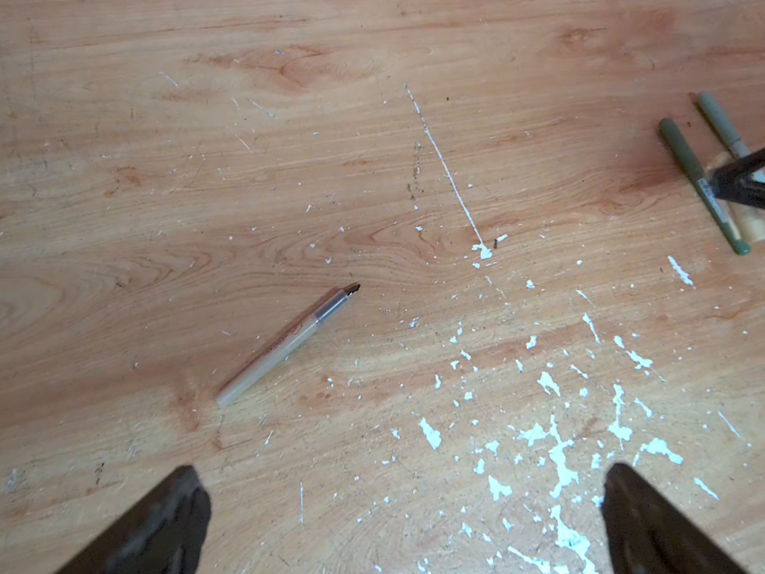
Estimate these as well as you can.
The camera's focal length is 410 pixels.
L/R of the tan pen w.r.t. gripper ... left
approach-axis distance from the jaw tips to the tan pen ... 0.174 metres
